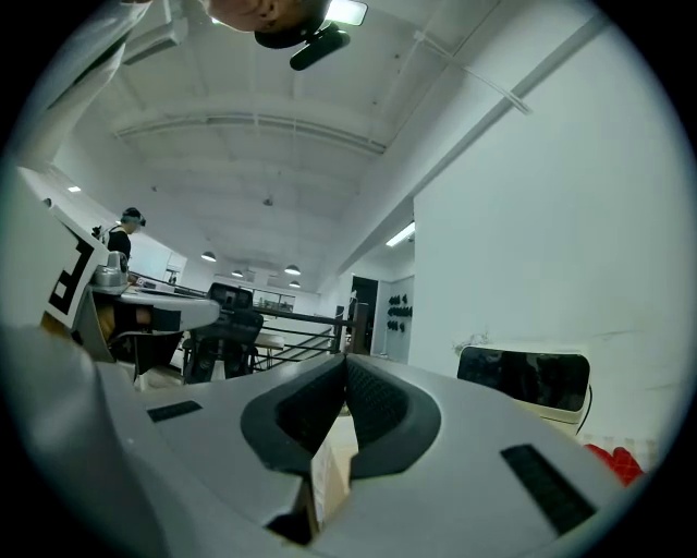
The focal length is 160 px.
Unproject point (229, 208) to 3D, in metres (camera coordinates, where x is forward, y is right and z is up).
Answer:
(3.523, -3.078, 1.714)

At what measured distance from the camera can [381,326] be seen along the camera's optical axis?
4317mm

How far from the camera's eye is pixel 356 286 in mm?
4489

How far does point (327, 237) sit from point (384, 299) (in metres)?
2.423

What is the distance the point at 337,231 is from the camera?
424.5cm

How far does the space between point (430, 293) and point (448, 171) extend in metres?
0.814

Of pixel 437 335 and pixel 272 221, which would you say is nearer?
pixel 437 335

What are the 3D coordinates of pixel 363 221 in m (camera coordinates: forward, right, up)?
(2.352, 0.212, 0.788)

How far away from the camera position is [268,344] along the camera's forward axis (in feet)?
4.225

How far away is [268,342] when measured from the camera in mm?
1329

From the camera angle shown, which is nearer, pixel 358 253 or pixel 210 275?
pixel 358 253

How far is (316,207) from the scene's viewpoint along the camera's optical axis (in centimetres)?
355.8

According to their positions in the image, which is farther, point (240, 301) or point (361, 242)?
point (361, 242)

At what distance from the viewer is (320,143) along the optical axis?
2.071 meters

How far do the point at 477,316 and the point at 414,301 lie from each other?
47.3cm

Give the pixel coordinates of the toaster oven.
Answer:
[526,381]

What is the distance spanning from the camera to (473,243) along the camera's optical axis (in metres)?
0.682

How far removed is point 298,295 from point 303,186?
3.499 meters
